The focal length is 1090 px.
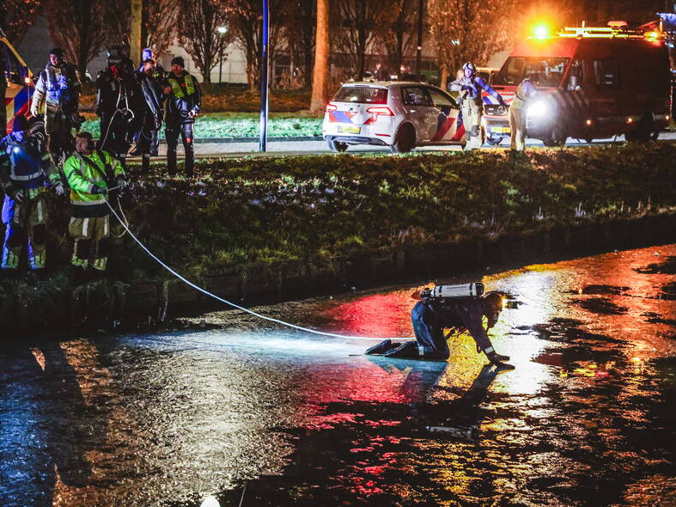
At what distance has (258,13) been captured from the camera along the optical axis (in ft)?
173

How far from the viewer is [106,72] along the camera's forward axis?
47.6ft

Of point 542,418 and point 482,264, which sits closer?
point 542,418

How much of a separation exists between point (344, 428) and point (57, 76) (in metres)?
8.71

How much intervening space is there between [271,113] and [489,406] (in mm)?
34378

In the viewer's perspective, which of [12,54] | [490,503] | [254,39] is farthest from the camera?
[254,39]

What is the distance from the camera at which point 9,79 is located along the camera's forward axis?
56.0 feet

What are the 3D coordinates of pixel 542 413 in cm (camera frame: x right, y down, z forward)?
(133, 104, 702)

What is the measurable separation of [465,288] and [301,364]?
4.51ft

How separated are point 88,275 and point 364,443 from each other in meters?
4.74

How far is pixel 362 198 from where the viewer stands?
14515 millimetres

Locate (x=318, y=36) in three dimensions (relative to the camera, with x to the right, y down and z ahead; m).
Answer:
(-0.65, -7.11, 35.63)

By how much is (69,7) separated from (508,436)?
4200 cm

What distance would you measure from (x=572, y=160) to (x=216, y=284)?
9968mm

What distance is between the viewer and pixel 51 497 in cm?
538

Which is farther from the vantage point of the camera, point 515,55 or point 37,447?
point 515,55

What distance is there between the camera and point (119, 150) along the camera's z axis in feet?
48.2

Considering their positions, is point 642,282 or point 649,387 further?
point 642,282

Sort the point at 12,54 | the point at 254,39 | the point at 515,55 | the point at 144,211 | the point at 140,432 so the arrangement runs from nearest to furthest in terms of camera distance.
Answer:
the point at 140,432, the point at 144,211, the point at 12,54, the point at 515,55, the point at 254,39

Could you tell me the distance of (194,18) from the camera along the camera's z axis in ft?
185

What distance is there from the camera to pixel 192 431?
6.48 metres

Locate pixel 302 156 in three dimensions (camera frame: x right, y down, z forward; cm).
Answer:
(-57, -155, 1747)

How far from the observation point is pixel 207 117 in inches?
1311
